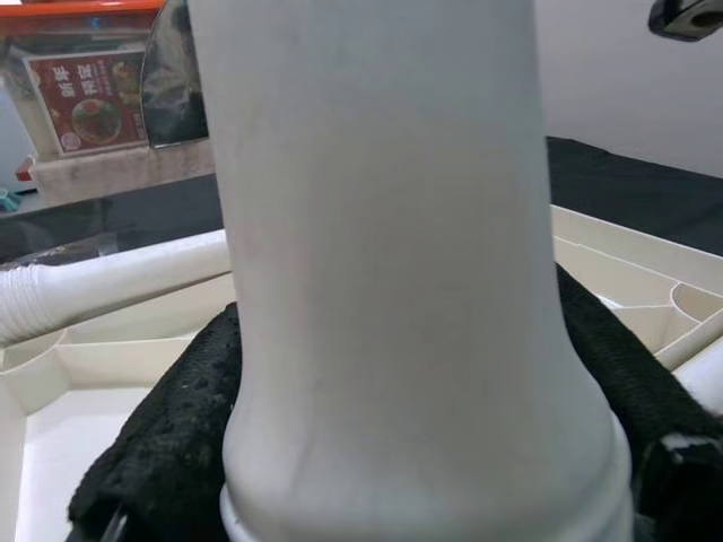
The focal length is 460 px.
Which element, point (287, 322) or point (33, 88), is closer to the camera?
point (287, 322)

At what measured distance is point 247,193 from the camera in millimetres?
61

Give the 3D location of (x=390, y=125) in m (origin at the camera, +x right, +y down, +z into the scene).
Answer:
(0.003, -0.017, 0.053)

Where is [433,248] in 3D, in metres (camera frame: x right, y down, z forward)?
(0.009, -0.003, 0.056)

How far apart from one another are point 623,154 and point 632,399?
66.5 centimetres

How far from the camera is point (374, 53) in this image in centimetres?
5.2

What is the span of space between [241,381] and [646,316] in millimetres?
263

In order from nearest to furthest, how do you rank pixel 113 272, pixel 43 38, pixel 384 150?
pixel 384 150
pixel 113 272
pixel 43 38

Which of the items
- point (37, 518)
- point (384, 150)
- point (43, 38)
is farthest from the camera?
point (43, 38)

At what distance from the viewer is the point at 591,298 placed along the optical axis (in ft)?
0.257

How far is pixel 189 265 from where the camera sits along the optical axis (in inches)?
13.20

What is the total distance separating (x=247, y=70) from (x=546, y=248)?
0.045m

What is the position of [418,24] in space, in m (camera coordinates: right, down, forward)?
(0.006, -0.028, 0.051)

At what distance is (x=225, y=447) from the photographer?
6.3cm

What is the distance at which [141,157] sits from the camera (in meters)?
0.948

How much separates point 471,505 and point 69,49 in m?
1.063

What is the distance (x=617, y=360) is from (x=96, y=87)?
105.3 centimetres

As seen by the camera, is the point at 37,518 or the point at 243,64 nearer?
the point at 243,64

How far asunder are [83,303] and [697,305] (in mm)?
378

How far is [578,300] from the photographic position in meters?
0.079

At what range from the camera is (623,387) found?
6.5cm

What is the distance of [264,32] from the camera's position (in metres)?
0.053
